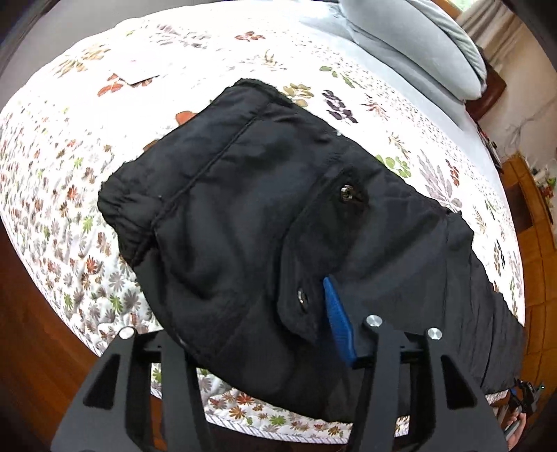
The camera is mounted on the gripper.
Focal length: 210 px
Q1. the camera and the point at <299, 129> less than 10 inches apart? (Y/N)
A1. Y

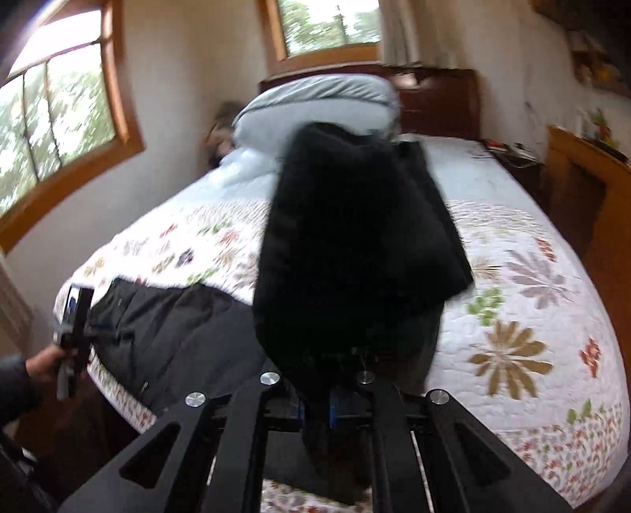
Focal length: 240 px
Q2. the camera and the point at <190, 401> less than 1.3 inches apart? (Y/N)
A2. N

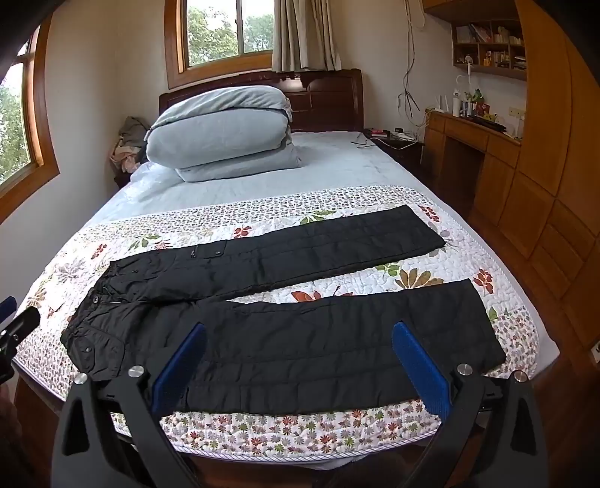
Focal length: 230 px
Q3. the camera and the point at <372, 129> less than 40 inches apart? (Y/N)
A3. N

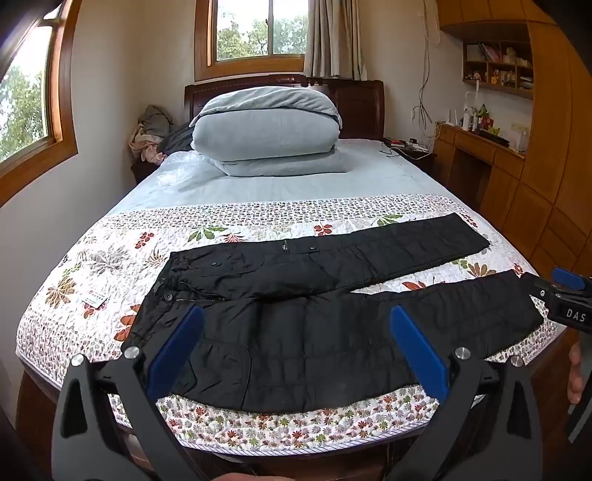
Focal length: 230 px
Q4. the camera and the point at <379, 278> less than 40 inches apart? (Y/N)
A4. Y

